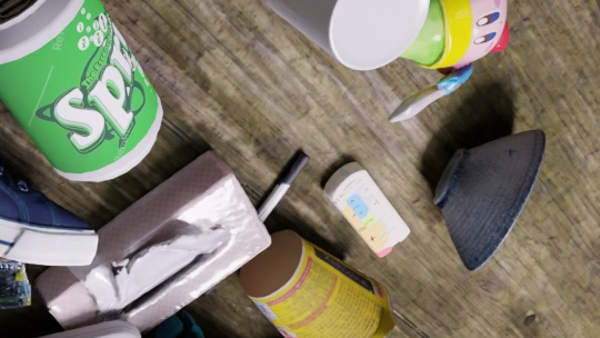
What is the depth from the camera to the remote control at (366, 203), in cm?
90.9
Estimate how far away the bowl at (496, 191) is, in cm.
90.5
